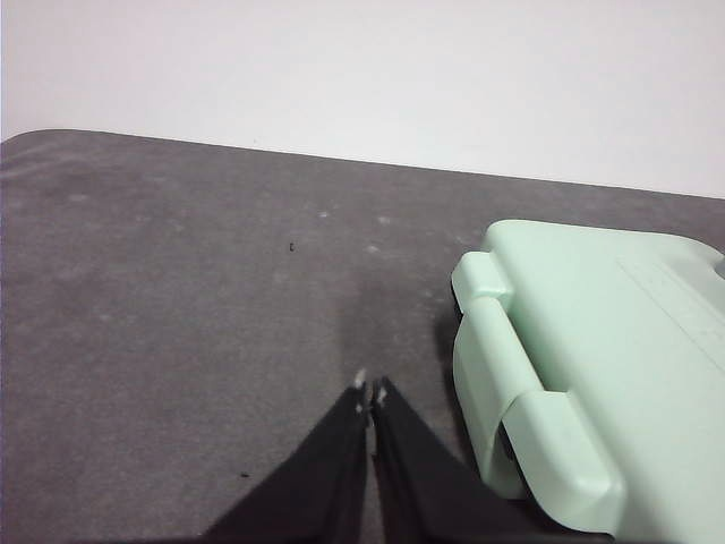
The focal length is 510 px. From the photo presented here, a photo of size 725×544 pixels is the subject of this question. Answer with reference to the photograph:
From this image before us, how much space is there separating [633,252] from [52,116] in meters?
0.691

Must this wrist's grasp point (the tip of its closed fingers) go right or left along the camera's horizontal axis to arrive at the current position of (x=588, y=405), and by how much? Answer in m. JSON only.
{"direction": "right", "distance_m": 0.085}

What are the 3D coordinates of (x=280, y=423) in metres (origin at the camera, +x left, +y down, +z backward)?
(0.050, 0.083, -0.285)

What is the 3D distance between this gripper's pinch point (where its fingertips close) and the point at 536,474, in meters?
0.102

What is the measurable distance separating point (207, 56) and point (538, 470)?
621mm

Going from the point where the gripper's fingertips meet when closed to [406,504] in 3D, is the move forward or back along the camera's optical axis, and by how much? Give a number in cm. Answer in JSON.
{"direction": "back", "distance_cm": 4.8}

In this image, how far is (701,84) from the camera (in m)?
0.694

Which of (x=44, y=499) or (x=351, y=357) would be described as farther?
(x=351, y=357)

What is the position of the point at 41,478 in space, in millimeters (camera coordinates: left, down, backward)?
(152, 95, -237)

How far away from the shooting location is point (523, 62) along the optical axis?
2.186ft

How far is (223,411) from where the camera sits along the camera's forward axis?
28.7 centimetres

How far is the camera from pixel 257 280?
408 millimetres

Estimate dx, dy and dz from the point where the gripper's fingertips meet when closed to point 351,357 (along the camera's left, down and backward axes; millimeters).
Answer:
(14, 27, -219)

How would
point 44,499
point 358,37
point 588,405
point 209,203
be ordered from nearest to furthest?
point 588,405 < point 44,499 < point 209,203 < point 358,37

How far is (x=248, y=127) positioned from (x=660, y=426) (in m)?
0.617

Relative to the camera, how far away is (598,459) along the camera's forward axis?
184 millimetres

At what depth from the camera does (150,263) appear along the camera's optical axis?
409 mm

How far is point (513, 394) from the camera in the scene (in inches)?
8.73

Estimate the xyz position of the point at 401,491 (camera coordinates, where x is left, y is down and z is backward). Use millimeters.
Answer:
(-5, 34, -79)

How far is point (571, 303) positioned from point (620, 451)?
9.6 cm

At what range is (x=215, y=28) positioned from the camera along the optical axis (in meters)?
0.624

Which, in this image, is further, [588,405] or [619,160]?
[619,160]

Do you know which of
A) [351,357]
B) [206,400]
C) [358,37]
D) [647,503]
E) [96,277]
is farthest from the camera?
[358,37]

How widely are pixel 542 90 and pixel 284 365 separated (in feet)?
1.795

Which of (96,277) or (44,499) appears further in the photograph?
(96,277)

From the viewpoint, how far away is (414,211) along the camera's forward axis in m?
0.579

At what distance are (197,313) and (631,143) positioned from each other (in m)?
0.650
